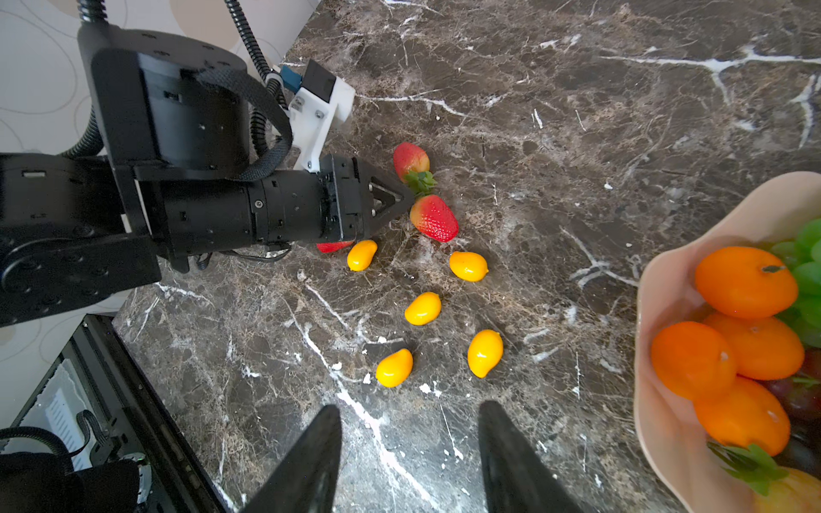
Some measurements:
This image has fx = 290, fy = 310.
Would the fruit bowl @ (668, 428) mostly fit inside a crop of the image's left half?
No.
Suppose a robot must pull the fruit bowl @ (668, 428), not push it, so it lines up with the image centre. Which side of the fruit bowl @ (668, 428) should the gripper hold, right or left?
Left.
